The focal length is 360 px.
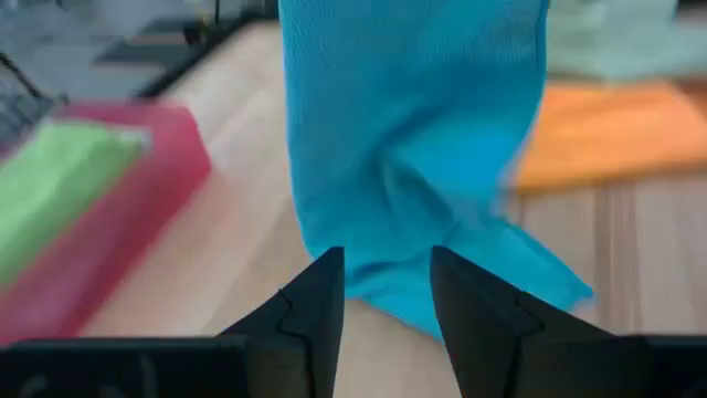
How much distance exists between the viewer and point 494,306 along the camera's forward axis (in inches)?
2.68

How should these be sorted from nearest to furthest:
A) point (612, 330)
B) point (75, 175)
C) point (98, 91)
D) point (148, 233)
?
point (612, 330) → point (75, 175) → point (148, 233) → point (98, 91)

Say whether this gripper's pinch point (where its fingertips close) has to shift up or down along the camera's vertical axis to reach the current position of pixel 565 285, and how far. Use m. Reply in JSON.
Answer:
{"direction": "down", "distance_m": 0.031}

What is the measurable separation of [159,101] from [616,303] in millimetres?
562

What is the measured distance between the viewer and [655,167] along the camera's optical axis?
0.258m

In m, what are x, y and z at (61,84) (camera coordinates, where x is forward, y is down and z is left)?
(2.912, -0.971, 2.430)

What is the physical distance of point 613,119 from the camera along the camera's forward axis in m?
0.274

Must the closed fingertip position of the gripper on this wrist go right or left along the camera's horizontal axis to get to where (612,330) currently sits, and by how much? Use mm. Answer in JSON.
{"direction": "right", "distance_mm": 133}

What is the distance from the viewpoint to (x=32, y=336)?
0.239 metres

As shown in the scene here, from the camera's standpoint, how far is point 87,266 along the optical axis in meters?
0.267

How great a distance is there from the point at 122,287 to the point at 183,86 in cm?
34.1

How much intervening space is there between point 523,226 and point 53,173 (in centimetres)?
36.1

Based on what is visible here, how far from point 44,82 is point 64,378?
409.8cm

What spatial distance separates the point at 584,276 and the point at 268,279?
8.35 inches

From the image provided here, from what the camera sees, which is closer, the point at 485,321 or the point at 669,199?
the point at 485,321

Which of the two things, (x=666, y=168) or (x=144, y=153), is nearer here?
(x=666, y=168)

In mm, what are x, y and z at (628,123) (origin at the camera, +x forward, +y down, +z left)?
(270, -61, -208)

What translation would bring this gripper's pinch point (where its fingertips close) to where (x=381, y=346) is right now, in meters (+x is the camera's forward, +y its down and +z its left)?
(0.107, 0.068, -0.005)

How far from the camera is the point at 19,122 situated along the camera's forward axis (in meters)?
2.364

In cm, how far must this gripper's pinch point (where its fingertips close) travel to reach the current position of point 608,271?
18.4

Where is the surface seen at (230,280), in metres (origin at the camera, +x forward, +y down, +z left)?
(0.272, 0.059, 0.096)

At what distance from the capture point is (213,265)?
0.933ft

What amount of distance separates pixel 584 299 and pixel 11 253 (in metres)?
0.373

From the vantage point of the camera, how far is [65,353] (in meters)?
0.035

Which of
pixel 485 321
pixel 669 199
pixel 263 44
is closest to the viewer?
pixel 485 321

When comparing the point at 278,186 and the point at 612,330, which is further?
the point at 278,186

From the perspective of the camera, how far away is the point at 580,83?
12.08 inches
